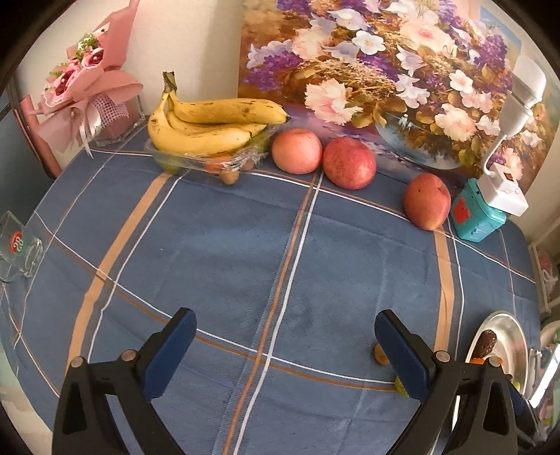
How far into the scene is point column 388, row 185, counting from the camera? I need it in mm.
Its depth is about 309 millimetres.
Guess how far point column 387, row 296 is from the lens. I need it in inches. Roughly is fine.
Around 9 inches.
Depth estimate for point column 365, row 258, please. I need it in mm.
About 237 millimetres.
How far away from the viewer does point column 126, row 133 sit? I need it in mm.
Point column 126, row 133 sits about 355 millimetres away.
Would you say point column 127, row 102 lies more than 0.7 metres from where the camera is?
No
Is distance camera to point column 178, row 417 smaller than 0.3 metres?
Yes
